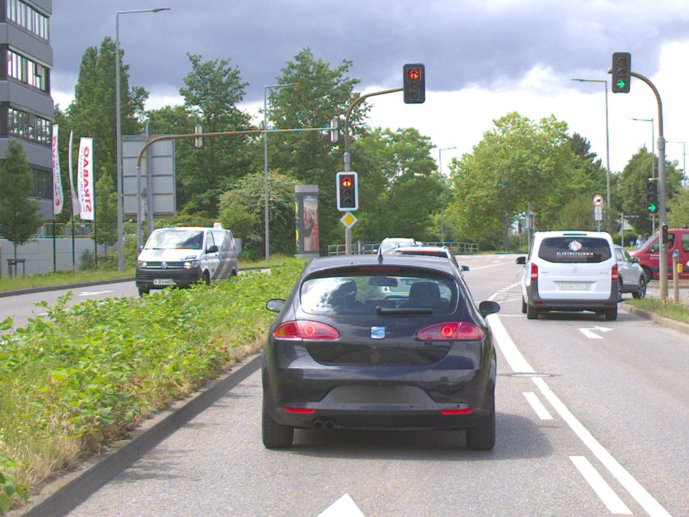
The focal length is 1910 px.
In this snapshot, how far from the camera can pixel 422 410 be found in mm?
13040

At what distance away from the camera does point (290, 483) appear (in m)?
12.3

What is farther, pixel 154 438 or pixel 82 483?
pixel 154 438

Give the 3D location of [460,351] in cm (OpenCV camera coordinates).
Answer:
(80, 65, 1320)

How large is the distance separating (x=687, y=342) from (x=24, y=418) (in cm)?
1966

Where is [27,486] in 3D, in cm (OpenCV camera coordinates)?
(-153, 110, 926)

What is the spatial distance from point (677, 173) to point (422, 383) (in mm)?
33926

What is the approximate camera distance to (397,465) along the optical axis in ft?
43.6

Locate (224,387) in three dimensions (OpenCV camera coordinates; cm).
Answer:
(-114, 122, 1822)

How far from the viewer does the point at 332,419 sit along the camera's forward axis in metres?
13.1

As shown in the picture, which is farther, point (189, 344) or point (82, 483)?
point (189, 344)

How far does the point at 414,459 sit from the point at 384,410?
749 millimetres

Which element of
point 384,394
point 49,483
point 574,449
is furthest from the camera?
point 574,449

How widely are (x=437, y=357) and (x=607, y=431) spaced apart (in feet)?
10.3

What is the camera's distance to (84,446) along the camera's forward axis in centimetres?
1178

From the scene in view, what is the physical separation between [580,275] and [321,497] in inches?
1084

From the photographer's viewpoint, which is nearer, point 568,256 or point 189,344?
point 189,344

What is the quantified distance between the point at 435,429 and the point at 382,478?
0.67 m

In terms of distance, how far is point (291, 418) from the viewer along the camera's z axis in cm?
1545

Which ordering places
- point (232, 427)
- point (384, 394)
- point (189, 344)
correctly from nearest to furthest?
point (384, 394) → point (232, 427) → point (189, 344)

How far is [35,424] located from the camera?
1182 centimetres

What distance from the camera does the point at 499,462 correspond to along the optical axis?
13552 millimetres

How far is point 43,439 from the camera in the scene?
11345 mm
